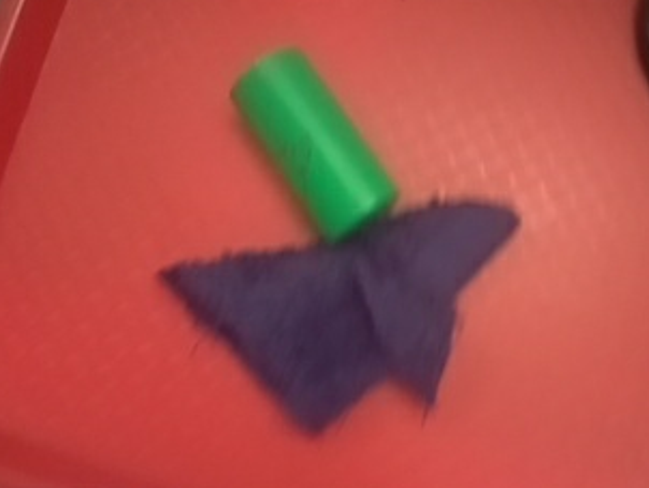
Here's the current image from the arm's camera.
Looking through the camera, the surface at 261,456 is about 24.5 cm away.
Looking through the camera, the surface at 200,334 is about 25.1 cm away.
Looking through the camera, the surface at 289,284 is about 24.2 cm away.
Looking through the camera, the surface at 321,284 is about 24.0 cm away.
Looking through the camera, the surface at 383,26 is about 26.4 cm away.
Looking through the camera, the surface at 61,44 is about 26.8 cm away.
